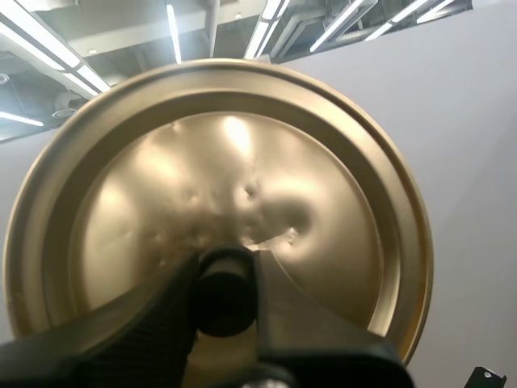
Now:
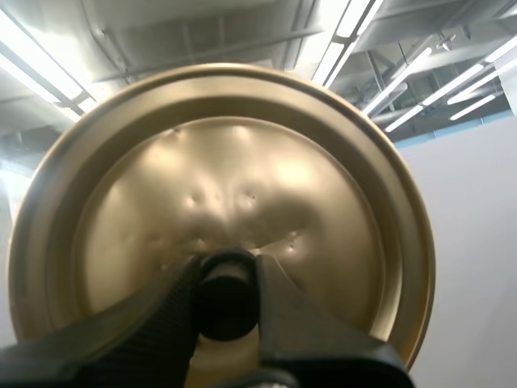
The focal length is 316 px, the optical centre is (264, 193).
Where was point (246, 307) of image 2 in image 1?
moved
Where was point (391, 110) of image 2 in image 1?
[359, 28]
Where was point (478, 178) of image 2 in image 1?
[452, 75]
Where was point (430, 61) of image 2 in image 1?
out of view
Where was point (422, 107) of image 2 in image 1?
[391, 24]
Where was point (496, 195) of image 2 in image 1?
[468, 95]
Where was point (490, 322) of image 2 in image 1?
[445, 226]
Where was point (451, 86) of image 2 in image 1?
[423, 1]
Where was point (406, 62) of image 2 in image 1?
out of view
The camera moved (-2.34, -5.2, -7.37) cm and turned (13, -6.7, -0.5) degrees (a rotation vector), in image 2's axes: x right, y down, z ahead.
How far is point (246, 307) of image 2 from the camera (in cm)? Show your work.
In image 1: it moved, so can't triangulate
Depth by eye: about 11.2 cm
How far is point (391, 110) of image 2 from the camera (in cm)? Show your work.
In image 1: (359, 28)
Lens distortion: small
Without the rotation = (359, 28) rotated by (-13, 6.7, 0.5) degrees = (392, 107)
Shift in y = 107 - 110 = -3 px, too small to triangulate
Depth by eye: about 525.2 cm
